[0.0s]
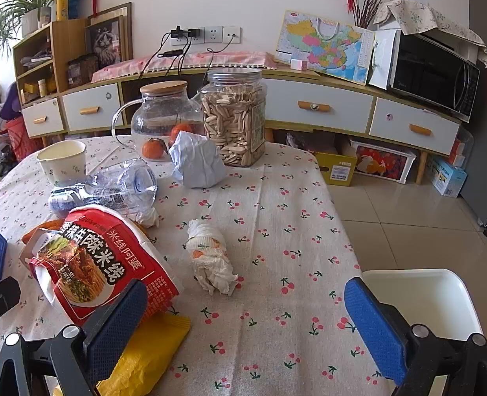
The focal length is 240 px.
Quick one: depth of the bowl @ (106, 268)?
14.7cm.
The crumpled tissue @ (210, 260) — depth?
20.2cm.
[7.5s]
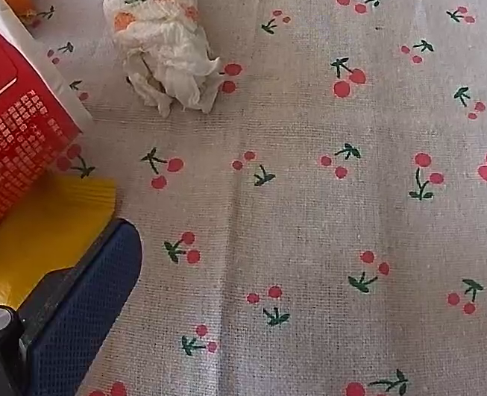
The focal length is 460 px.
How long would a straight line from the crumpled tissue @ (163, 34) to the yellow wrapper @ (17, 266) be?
9.4cm.
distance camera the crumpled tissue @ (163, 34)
15.1cm.
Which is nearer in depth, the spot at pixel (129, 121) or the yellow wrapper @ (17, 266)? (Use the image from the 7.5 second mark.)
The yellow wrapper @ (17, 266).
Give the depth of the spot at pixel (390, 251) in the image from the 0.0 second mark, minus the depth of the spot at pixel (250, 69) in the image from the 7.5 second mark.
47.6cm.
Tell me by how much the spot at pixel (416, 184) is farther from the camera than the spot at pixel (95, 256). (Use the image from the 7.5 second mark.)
5.2cm.
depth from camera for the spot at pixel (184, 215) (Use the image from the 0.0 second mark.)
28.9cm.
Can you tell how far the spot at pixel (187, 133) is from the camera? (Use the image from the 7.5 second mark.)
16.4cm.
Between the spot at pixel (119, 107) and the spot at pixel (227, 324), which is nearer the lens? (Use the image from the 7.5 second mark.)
The spot at pixel (227, 324).
